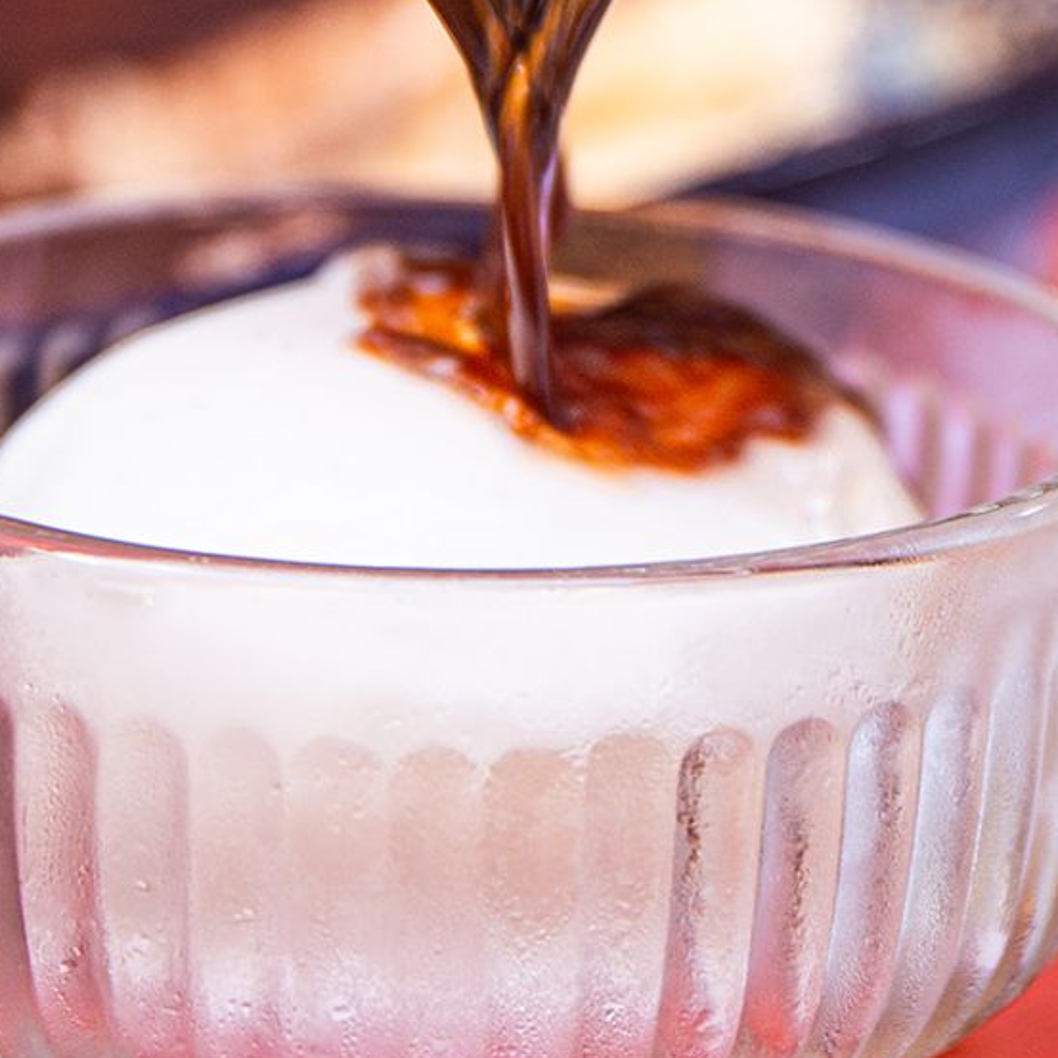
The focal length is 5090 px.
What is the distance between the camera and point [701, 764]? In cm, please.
31.5

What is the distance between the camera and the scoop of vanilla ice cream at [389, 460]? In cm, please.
34.1

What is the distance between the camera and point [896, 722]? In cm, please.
32.0

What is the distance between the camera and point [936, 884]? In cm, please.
32.5

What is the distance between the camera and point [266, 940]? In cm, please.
31.5

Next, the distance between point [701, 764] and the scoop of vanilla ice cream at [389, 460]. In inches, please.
1.5

